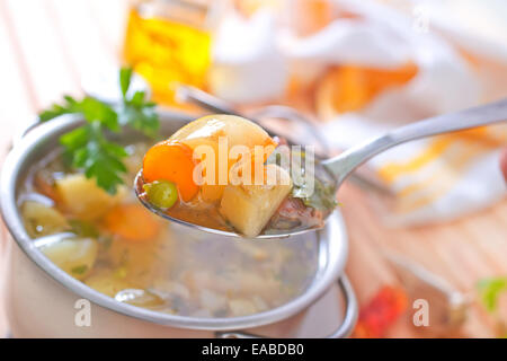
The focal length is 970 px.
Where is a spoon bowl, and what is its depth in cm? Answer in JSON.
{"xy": [204, 228], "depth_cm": 32.0}
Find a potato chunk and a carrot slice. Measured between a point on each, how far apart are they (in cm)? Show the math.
Potato chunk: at (211, 140), depth ≈ 31.0 cm
Carrot slice: at (171, 167), depth ≈ 30.9 cm
Difference across the image ≈ 1.5 cm
Depth difference = 31.0 − 30.9 = 0.1 cm
Distance = √(difference across the image² + depth difference²) = √(1.5² + 0.1²) = 1.5 cm
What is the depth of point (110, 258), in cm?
36.3
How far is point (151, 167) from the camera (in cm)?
31.5
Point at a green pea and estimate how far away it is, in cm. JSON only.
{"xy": [161, 193], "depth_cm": 31.4}
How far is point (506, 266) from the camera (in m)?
0.48
